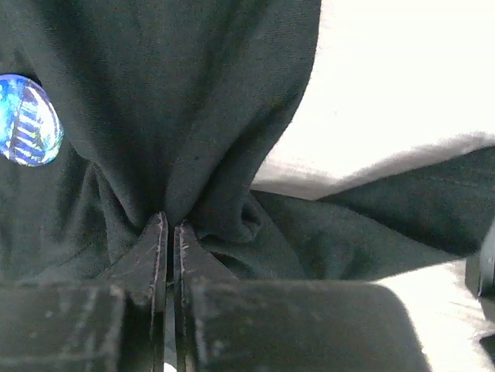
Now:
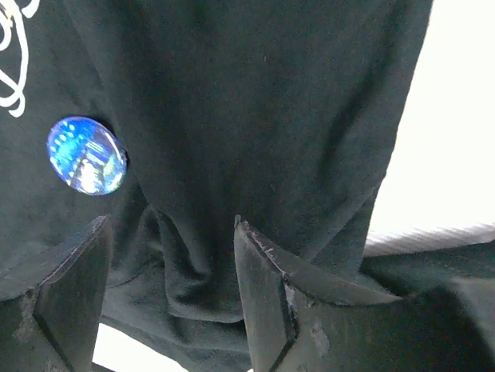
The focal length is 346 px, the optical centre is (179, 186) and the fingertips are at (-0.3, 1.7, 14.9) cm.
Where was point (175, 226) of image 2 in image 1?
[108, 182]
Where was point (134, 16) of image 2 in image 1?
out of view
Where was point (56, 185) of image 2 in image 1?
out of view
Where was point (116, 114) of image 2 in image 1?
[34, 62]
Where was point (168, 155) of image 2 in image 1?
[89, 102]
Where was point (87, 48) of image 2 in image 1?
out of view
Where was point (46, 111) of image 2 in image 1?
out of view
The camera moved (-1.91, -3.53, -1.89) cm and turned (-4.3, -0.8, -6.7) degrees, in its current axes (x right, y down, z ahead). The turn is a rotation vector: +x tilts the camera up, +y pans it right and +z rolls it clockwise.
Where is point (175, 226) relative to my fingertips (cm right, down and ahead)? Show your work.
Match in image 1: (108, 182)
Lens distortion: small
Corrected for the turn = (108, 182) rotated by (4.3, 0.8, 6.7) degrees = (115, 148)
Shift in y = 148 - 226 = -78 px
Pixels from centre = 148 - 186 = -38 px
Depth = (focal length * move down - pixels from centre * move ahead) / shift = (346 * (-3.53) - (-38) * (-1.89)) / (-78) = (-1221.38 - 71.82) / (-78) = -1293.2 / (-78) = 16.6 cm
Right of the camera = (x - centre x) * depth / focal length = (175 - 179) * 16.6 / 346 = -0.2 cm
Down from the camera = (y - centre y) * depth / focal length = (226 - 186) * 16.6 / 346 = 1.9 cm
From the fingertips = (right, down, depth) - fingertips = (-0.2, 1.9, 16.6) - (-0.3, 1.7, 14.9) = (0.1, 0.2, 1.7) cm
Would the fingertips close on that exact spot? maybe
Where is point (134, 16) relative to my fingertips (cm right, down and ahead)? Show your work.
Match in image 1: out of view, so can't triangulate
Depth ~ 13.8 cm
Right of the camera = (x - centre x) * depth / focal length = (134 - 179) * 13.8 / 346 = -1.8 cm
Down from the camera = (y - centre y) * depth / focal length = (16 - 186) * 13.8 / 346 = -6.8 cm
From the fingertips = (right, down, depth) - fingertips = (-1.8, -6.8, 13.8) - (-0.3, 1.7, 14.9) = (-1.5, -8.5, -1.1) cm
Would the fingertips close on that exact spot? no
